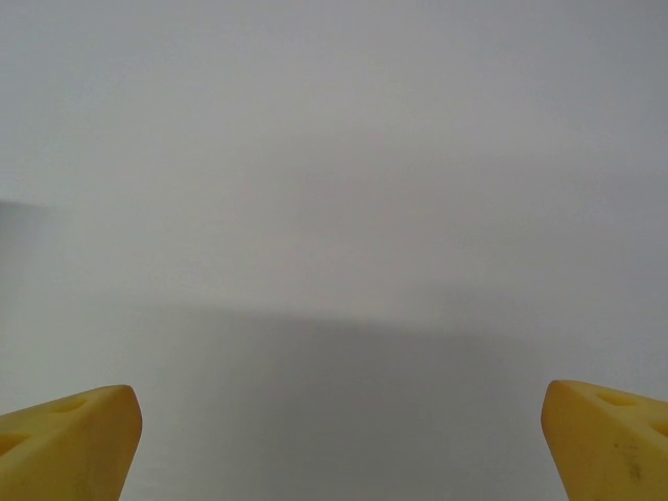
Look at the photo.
I'd like the distance from the camera to point 359,86. (Unit: millimeters) Number only. 257
Who is nearer to the camera, point 320,296 or point 450,426? point 450,426
What's the camera depth reading for point 72,438, in millimeters? Number only. 72
Can you tell how far point 161,309 is from the camera, in millimeters? Number only. 171
Please tell me the depth of point 259,386 as seen from the camera. (Unit: millimeters) Number only. 158
Give me the range from the camera to point 196,20. (Unit: millimeters) Number only. 280
